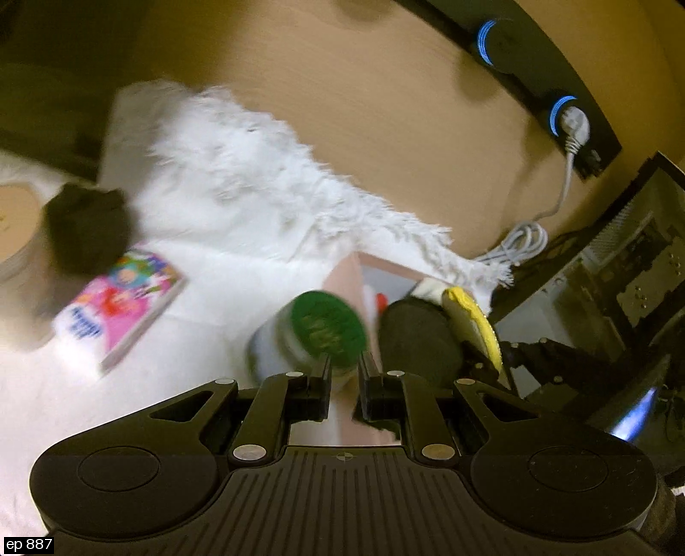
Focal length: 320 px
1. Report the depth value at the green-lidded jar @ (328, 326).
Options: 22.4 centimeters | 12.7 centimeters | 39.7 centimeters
22.4 centimeters
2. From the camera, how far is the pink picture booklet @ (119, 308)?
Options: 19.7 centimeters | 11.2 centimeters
19.7 centimeters
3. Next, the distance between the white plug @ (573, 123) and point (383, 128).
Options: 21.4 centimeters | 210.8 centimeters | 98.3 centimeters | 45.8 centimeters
21.4 centimeters
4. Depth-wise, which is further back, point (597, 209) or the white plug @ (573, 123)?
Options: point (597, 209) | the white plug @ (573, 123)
point (597, 209)
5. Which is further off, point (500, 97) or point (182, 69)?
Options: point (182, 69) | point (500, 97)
point (500, 97)
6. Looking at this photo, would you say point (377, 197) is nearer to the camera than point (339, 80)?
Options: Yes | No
No
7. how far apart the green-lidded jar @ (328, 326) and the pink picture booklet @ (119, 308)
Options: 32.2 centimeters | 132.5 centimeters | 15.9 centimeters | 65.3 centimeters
15.9 centimeters
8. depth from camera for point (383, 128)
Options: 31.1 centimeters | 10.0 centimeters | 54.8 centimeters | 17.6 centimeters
31.1 centimeters
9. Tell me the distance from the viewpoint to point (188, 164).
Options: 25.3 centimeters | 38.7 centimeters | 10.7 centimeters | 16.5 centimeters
25.3 centimeters
